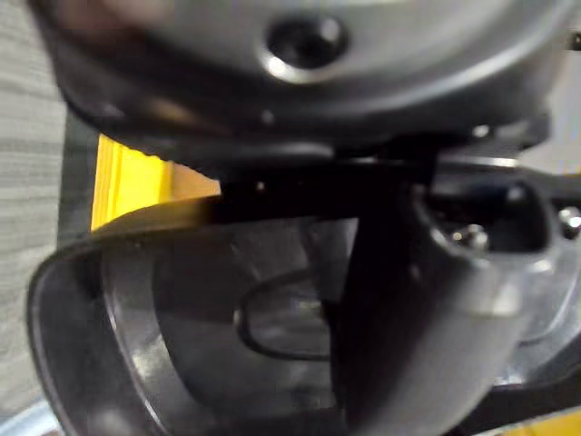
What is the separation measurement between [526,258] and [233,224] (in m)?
0.068

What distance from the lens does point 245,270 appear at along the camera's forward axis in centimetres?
11.6

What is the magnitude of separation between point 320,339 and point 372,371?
0.203 ft

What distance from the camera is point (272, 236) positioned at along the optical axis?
106 millimetres

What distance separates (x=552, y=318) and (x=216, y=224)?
161 millimetres

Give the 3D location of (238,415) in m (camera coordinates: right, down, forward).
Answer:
(-0.032, 0.090, 0.133)

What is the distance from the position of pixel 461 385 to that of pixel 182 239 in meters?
0.103

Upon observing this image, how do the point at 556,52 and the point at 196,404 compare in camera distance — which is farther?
the point at 196,404

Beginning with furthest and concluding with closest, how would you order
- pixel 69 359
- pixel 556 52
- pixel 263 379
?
pixel 263 379, pixel 69 359, pixel 556 52

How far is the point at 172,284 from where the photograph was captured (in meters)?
0.123

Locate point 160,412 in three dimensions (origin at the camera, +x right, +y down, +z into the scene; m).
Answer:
(-0.069, 0.087, 0.131)

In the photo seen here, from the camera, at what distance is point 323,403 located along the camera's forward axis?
0.125m

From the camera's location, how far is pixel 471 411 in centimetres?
12.2

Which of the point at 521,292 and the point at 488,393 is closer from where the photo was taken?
the point at 521,292

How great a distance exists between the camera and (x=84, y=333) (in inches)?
4.45

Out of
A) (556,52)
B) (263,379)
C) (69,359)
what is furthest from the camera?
(263,379)

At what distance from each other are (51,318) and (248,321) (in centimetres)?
7.3

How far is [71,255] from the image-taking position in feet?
0.315

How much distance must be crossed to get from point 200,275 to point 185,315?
0.081 ft

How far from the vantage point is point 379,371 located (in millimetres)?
61

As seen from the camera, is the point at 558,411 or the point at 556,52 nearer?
the point at 556,52

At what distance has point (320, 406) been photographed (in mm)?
125

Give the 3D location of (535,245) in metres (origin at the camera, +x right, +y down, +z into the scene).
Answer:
(0.037, 0.002, 0.043)
